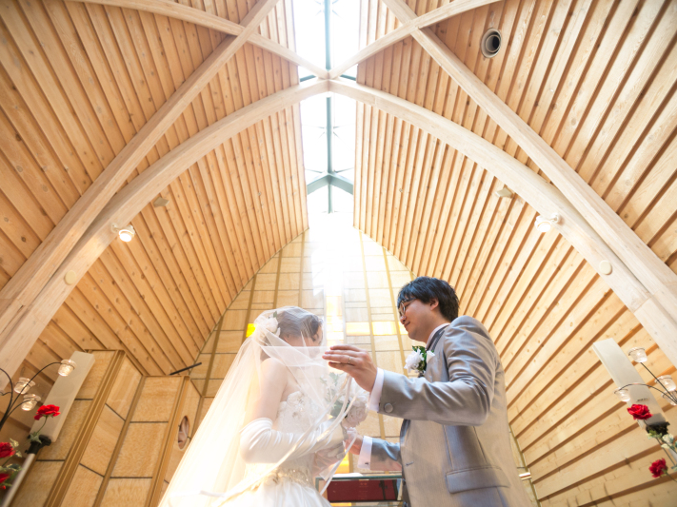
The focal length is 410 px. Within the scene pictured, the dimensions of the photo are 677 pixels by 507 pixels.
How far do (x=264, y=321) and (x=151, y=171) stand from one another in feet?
10.5

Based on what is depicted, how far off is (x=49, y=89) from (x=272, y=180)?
4230mm

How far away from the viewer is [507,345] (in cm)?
552

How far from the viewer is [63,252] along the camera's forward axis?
368 cm

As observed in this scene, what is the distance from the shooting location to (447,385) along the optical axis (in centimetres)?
147

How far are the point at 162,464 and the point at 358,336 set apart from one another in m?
3.62

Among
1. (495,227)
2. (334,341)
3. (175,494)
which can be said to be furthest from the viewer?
(334,341)

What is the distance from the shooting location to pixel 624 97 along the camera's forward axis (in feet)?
11.0

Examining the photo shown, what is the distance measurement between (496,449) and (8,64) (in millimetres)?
3971

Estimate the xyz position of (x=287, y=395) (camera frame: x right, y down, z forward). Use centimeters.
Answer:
(-24, 67, 195)

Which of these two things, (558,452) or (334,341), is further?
(334,341)

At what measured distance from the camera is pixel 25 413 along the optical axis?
3551 mm

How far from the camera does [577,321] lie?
4261 mm

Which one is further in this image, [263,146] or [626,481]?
[263,146]

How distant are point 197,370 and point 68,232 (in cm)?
347

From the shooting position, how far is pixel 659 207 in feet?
10.8

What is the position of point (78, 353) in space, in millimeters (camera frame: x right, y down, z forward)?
(-2496, 959, 3913)

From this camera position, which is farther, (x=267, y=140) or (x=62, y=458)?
(x=267, y=140)

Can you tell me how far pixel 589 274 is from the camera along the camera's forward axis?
4078 millimetres

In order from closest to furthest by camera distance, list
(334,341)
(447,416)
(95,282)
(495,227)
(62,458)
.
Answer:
(447,416) < (62,458) < (95,282) < (495,227) < (334,341)

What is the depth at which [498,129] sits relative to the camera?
4.75 metres

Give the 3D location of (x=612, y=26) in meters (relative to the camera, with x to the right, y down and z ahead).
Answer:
(2.16, -1.80, 3.31)

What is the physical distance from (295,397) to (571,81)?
370 centimetres
